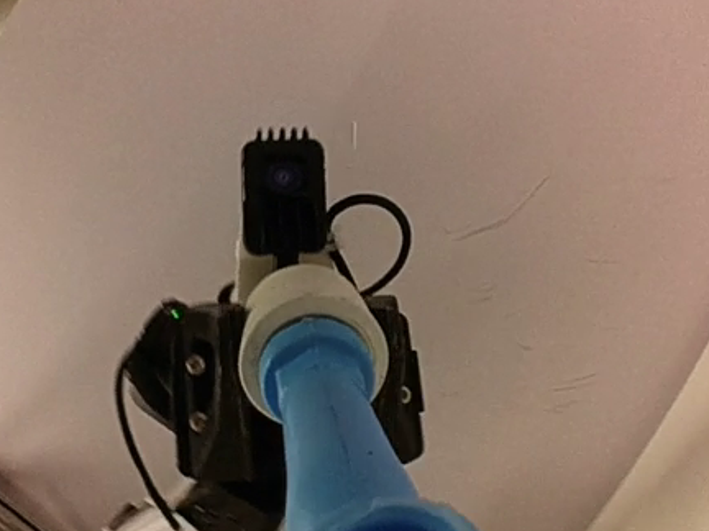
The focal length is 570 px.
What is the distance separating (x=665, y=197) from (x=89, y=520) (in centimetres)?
82.2

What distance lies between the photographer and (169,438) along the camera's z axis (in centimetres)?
62.7

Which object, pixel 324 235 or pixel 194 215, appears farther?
pixel 194 215

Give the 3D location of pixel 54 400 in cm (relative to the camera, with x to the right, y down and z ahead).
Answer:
(-38.7, 17.1, 64.7)

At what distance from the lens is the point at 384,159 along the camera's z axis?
0.585 meters

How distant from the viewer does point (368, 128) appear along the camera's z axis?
1.919 feet

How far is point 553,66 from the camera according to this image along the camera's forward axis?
55.9cm

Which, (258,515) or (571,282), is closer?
(258,515)

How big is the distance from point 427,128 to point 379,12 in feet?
0.465

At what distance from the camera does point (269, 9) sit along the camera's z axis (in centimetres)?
58.8

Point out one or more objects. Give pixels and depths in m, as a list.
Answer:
- white fitting [312,297]: 0.134 m

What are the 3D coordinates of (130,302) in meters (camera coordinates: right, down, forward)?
(-0.261, 0.042, 0.625)

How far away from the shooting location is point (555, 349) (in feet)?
1.892

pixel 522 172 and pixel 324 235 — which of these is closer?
pixel 324 235

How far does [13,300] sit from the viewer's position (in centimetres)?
64.4

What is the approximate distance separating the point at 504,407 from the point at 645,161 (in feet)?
1.020

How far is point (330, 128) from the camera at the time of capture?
0.588 meters

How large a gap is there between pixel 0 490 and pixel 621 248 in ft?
2.885
